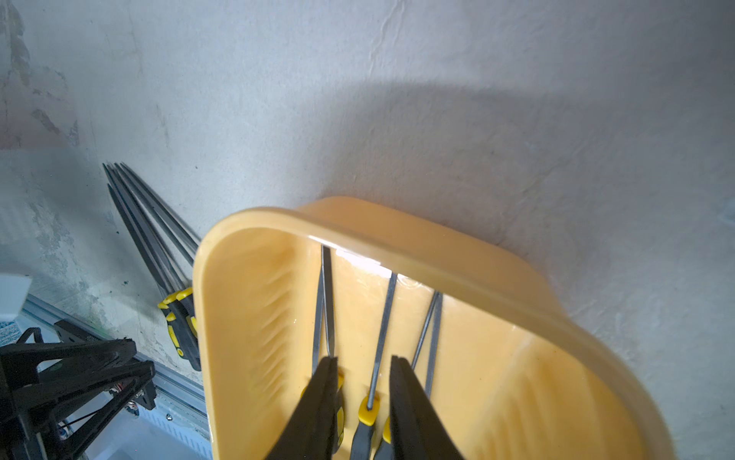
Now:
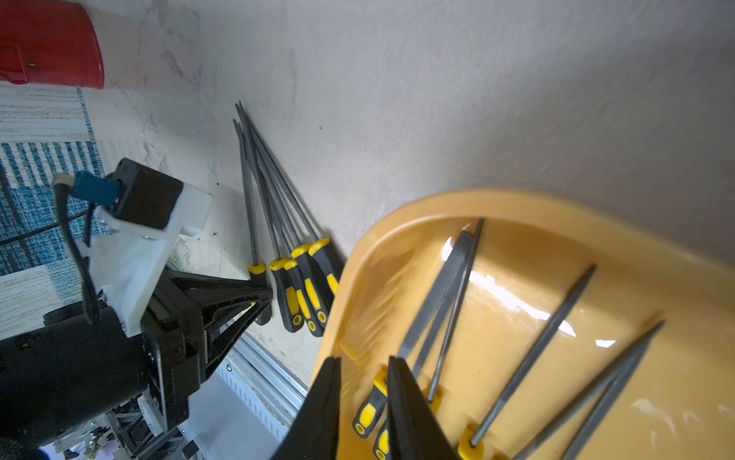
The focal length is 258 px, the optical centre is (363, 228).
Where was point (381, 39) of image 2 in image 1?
[224, 92]
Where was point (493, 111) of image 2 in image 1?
[312, 140]
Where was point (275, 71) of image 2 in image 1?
[147, 122]
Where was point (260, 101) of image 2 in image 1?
[139, 149]
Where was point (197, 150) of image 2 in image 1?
[90, 203]
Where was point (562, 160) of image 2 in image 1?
[362, 170]
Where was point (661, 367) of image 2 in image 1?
[454, 303]
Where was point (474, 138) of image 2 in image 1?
[307, 162]
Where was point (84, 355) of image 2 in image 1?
out of view
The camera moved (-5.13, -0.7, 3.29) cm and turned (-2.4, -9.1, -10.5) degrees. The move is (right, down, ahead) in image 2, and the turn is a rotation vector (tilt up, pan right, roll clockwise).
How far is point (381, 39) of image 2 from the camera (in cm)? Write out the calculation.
Same point in image 1: (224, 92)
Lens distortion: small, but non-square pixels can throw off triangulation
Depth by eye ≈ 12.8 cm
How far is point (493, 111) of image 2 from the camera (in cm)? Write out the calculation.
Same point in image 1: (312, 140)
Lens distortion: small, but non-square pixels can throw off triangulation
Depth by eye ≈ 10.9 cm
